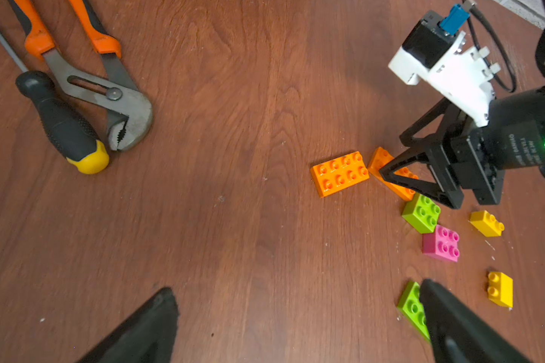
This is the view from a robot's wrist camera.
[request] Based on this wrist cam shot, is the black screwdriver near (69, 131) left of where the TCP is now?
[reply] yes
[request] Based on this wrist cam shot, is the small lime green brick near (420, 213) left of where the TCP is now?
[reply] no
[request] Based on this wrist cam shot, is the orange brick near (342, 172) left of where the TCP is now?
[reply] no
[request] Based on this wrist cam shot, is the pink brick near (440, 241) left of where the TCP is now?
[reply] no
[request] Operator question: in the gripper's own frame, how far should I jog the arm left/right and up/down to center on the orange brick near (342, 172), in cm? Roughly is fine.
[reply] 4 centimeters to the right, 6 centimeters down
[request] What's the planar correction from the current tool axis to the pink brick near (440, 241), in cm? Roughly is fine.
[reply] 16 centimeters to the right, 13 centimeters down
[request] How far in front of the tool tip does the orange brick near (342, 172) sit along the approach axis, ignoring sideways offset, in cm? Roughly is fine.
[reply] 18 centimeters
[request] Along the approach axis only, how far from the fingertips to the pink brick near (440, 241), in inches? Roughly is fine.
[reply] 6 inches
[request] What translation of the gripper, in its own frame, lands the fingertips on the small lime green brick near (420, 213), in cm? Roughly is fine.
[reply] 13 centimeters to the right, 11 centimeters down, 17 centimeters forward
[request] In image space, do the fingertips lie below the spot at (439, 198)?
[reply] yes
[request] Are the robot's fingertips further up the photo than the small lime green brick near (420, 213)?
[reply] no
